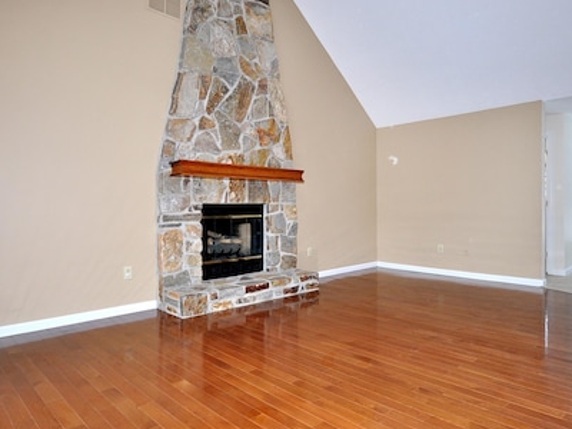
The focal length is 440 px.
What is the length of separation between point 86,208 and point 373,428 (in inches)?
125

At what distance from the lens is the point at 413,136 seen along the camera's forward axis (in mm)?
6655

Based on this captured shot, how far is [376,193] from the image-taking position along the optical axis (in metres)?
7.13

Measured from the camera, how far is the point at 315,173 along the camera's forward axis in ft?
20.2

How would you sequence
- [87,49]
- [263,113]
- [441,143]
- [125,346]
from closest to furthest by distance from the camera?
1. [125,346]
2. [87,49]
3. [263,113]
4. [441,143]

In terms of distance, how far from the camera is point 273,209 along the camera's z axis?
5.54m

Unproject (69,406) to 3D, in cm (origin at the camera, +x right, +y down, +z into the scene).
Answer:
(-116, 103, 246)

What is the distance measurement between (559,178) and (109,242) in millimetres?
6080

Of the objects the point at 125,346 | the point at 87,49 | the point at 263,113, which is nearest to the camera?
the point at 125,346

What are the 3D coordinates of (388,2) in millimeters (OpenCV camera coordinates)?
(1152, -2382, 4897)

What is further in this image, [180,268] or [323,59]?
[323,59]

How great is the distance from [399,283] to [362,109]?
2811 mm

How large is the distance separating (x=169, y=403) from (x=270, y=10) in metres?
4.77

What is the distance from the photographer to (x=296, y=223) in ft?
19.0

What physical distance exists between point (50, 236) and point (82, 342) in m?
0.99

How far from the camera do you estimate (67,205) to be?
4012 millimetres

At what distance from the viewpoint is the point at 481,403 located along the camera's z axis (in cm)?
237

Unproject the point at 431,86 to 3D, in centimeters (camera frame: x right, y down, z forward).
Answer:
(194, -170, 580)

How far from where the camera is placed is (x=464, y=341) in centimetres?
343

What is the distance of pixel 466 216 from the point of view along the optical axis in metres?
6.07

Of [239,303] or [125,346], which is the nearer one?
[125,346]

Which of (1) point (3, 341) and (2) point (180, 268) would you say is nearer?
(1) point (3, 341)

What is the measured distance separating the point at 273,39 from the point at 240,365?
162 inches
